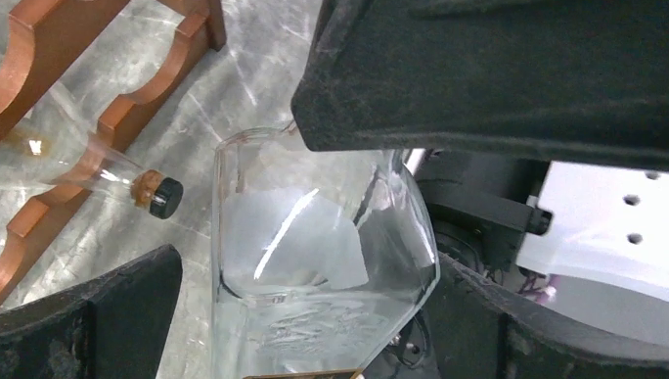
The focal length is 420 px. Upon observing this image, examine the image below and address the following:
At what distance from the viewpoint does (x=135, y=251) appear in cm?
31.8

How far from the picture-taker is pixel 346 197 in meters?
0.108

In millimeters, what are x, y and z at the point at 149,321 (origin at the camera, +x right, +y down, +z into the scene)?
(-53, 38, 117)

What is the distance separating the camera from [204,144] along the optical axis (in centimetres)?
35.2

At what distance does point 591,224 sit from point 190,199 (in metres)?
0.273

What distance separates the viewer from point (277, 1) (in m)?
0.406

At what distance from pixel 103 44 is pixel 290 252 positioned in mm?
356

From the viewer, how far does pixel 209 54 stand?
0.378m

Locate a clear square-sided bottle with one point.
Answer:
(314,261)

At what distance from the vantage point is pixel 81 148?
0.913 ft

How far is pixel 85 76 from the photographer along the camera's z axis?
1.165 feet

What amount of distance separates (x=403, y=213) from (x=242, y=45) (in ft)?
1.057

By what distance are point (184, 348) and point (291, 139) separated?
253mm

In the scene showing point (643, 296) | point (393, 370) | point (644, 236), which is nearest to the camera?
point (644, 236)

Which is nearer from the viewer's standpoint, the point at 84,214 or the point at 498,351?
the point at 498,351

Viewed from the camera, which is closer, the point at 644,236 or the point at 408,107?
the point at 408,107

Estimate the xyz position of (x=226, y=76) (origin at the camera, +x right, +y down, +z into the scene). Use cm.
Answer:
(-9.6, -10.0, 37.4)

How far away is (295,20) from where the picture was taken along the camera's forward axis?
403 mm
